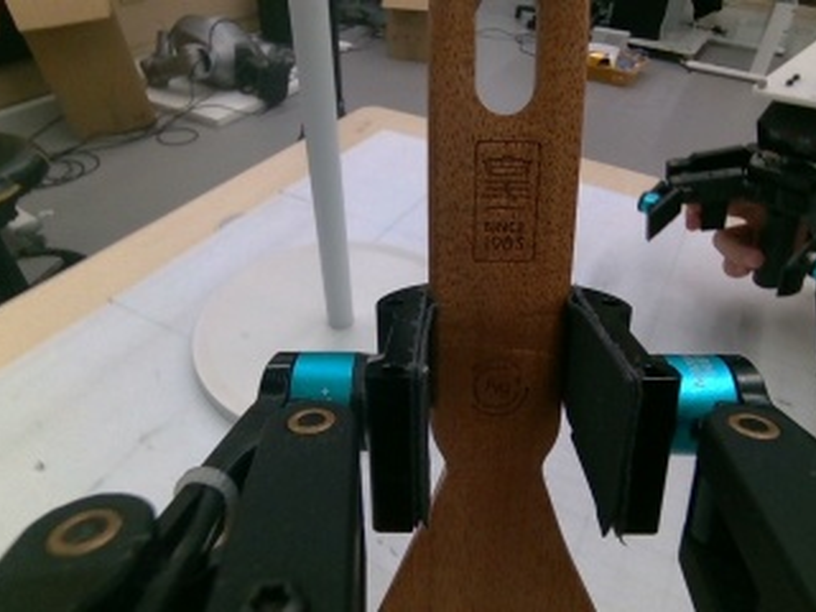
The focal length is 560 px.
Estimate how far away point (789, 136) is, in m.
0.364
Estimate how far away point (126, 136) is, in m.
2.079
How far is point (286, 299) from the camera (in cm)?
42.5
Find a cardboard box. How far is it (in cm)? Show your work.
Location: (70, 29)
Edges: (44, 77), (126, 43)
Size in the image = √((126 - 44)² + (77 - 43)²) = 89 px
Actual size ≈ 29.0 cm
Distance = focal length · actual size / size in the image = 560 · 29.0 / 89 = 182.5 cm
